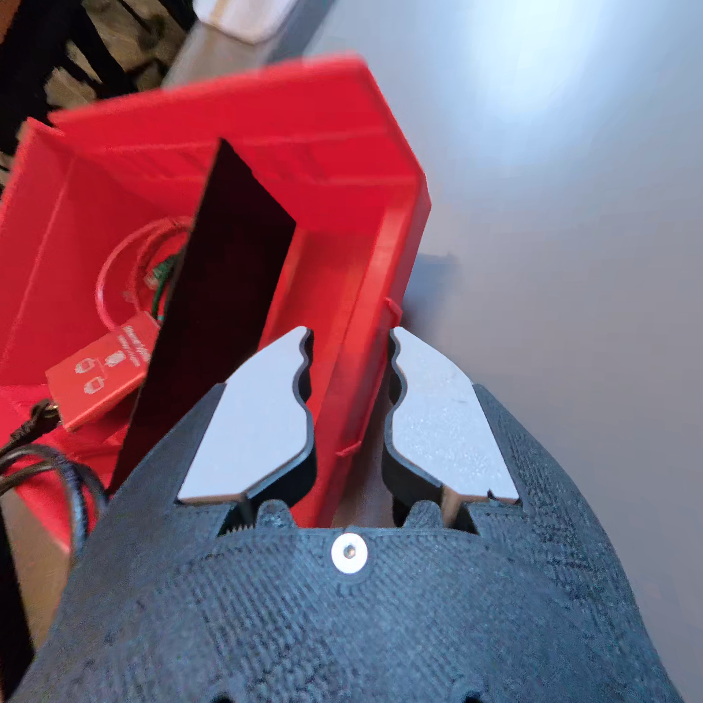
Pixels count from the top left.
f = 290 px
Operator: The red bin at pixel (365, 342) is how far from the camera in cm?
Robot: 14.1 centimetres
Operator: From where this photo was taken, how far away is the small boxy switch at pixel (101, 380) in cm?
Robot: 16.8 centimetres
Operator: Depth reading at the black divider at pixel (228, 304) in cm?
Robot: 18.5 centimetres
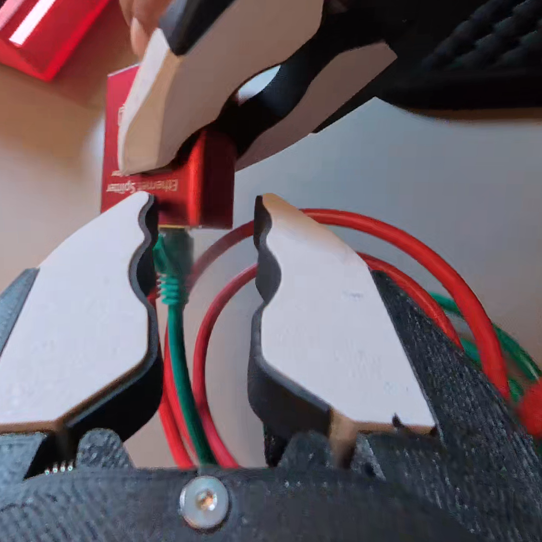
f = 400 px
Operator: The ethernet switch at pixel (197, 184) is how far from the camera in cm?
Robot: 13.1 centimetres
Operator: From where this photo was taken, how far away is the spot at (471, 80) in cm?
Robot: 23.8 centimetres
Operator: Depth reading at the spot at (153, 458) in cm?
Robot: 22.1 centimetres
